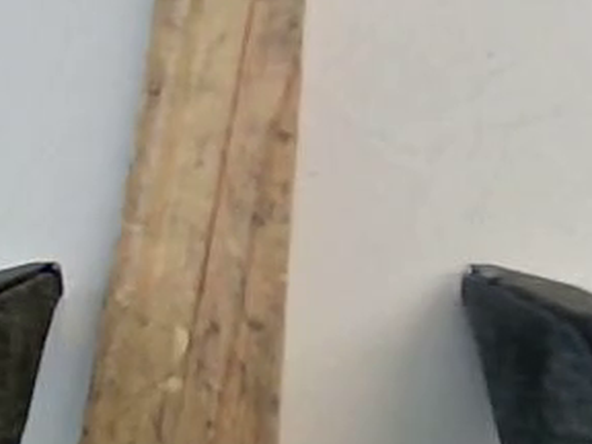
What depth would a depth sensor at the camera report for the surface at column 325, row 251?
around 10.6 cm
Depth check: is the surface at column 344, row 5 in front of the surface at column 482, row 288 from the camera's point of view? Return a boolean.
false
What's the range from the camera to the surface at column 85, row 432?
around 8.5 cm
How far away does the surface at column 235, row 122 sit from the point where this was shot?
around 10.1 cm
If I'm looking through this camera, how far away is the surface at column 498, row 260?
around 10.6 cm
